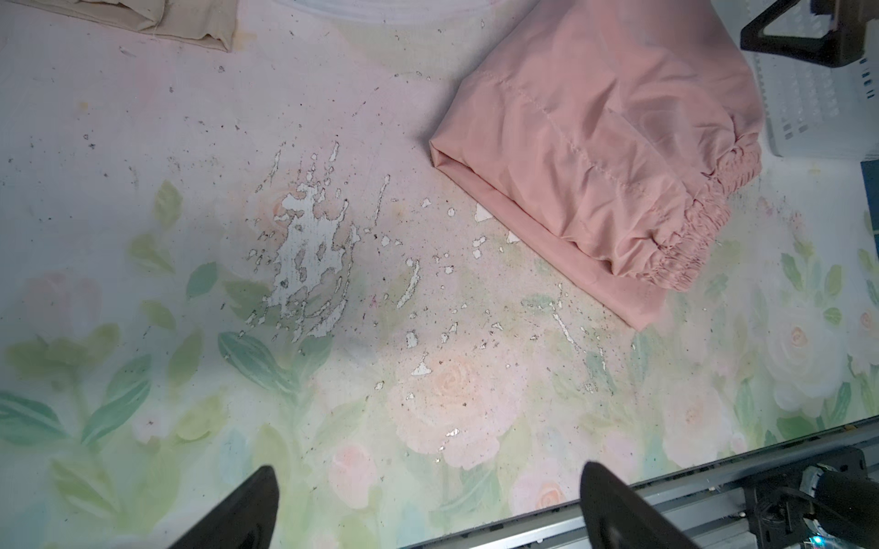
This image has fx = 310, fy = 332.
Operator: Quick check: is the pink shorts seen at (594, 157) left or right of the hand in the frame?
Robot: Right.
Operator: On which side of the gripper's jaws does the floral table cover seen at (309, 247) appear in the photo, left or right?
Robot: Left.
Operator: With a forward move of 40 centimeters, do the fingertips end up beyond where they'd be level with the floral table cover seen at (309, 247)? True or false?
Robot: True.
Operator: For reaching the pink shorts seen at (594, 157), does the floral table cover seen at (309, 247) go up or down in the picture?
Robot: Up.
